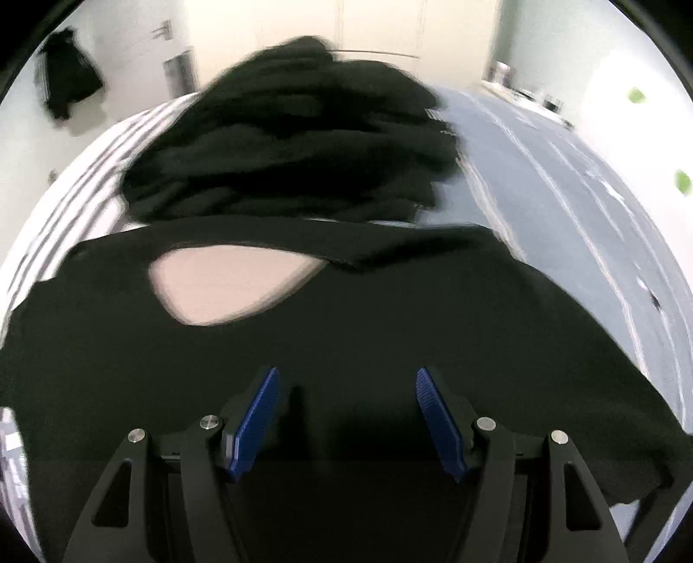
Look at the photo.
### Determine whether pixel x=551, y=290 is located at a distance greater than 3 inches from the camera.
Yes

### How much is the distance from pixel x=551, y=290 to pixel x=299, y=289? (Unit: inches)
8.8 inches

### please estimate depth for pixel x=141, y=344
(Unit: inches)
6.6 inches

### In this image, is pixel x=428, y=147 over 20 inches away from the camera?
No

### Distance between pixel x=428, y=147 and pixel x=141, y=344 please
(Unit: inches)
14.6 inches

